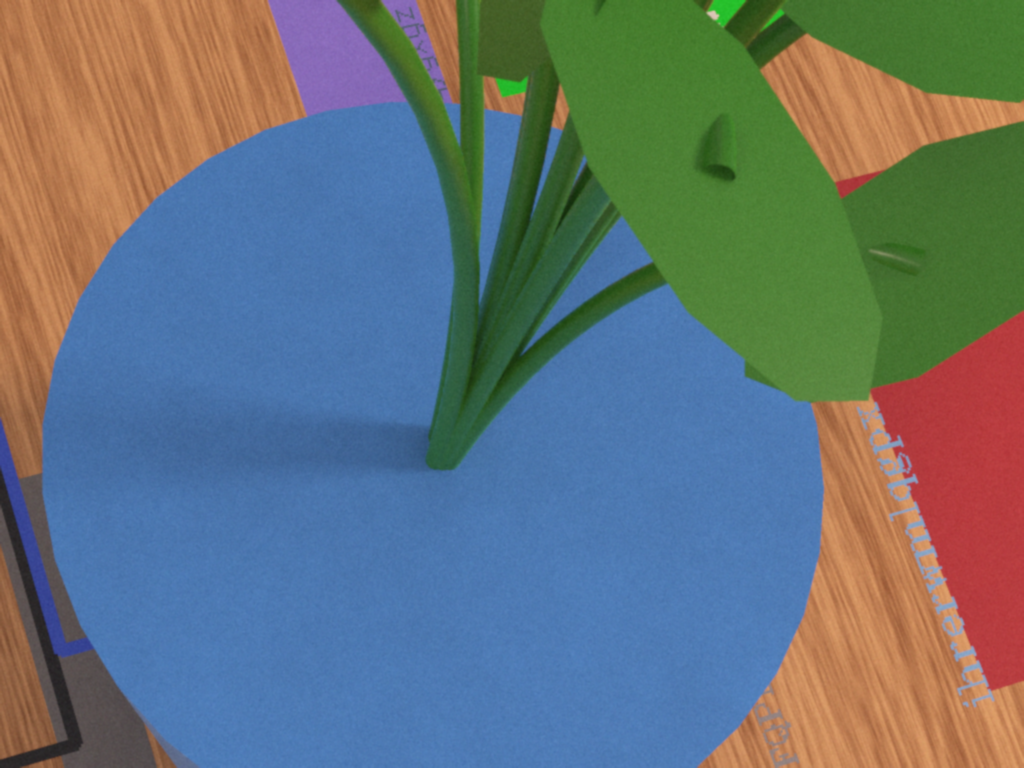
the point at column 594, row 25 z-depth (cm): 25.9
the point at column 927, row 319 depth from viewpoint (cm): 35.0
the point at column 162, row 434 z-depth (cm): 46.4
sensor-to-point at column 773, row 651 distance (cm): 47.1
the point at column 459, row 43 depth from viewpoint (cm): 40.5
